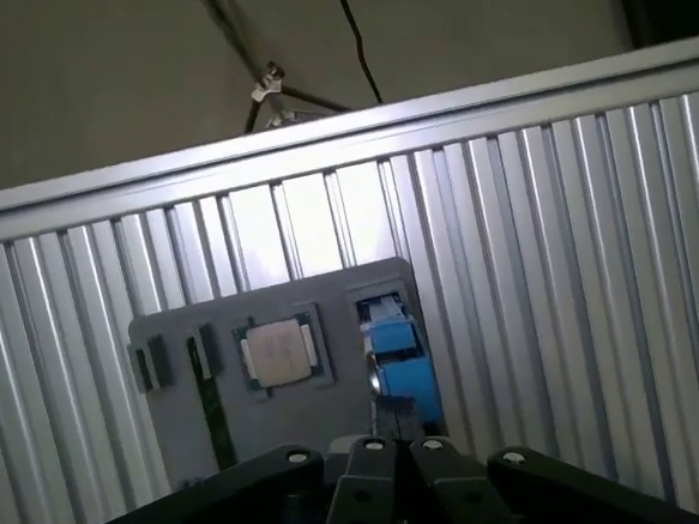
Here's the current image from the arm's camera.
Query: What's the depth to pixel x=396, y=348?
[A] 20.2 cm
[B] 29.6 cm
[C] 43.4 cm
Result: [A] 20.2 cm
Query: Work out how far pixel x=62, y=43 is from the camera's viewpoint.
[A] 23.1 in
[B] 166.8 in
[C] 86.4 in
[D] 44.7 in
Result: [D] 44.7 in
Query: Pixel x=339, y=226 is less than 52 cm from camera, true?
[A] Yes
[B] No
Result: [A] Yes
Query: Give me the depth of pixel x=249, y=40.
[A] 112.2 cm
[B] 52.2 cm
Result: [A] 112.2 cm
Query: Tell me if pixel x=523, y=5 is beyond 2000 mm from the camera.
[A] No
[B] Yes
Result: [A] No
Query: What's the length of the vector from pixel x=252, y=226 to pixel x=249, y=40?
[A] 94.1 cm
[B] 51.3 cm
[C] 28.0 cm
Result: [A] 94.1 cm
